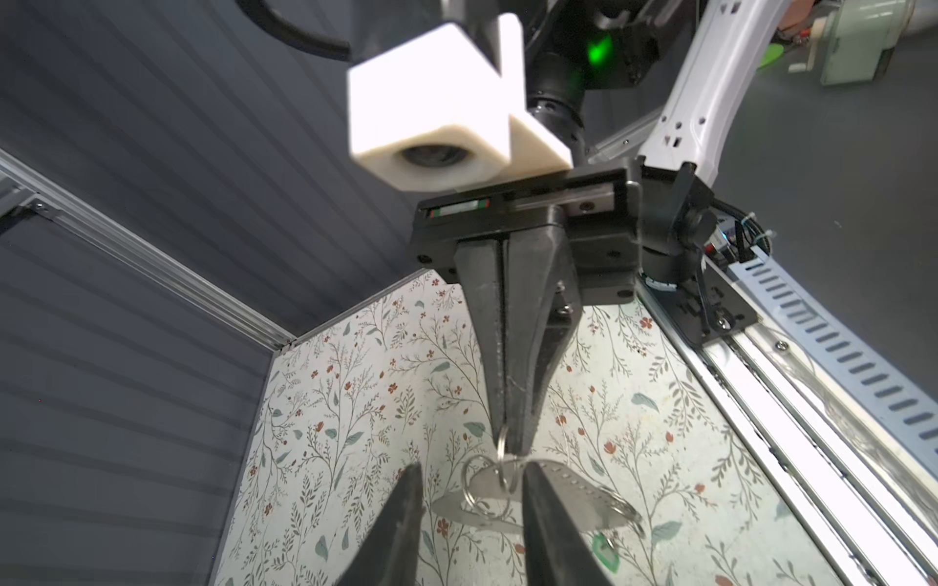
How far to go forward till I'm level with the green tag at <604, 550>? Roughly 0.108 m
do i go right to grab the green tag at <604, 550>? Yes
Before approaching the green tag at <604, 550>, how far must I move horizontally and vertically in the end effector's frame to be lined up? Right: 0.126 m, then down: 0.245 m
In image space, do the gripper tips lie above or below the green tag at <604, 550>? Above
